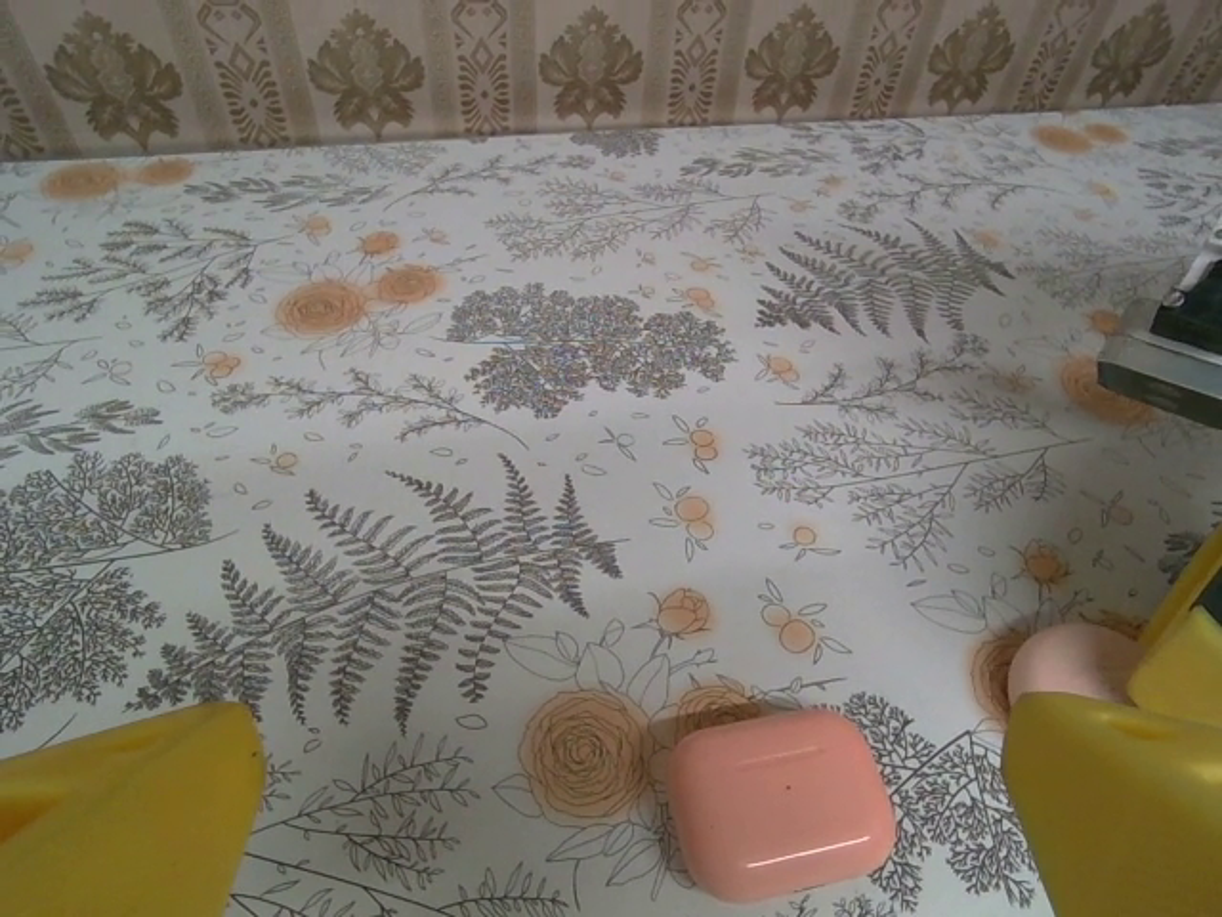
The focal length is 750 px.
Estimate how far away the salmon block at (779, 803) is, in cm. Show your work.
Real span ≈ 5.9 cm
Edges: (675, 828), (883, 779)
Span in pixels = √((883 - 675)² + (828 - 779)²) = 214 px
Distance from the camera = focal length · real span / span in pixels = 750 · 5.9 / 214 = 20.7 cm
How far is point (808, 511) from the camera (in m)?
0.286
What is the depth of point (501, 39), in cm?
46.1
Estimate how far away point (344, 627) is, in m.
0.243
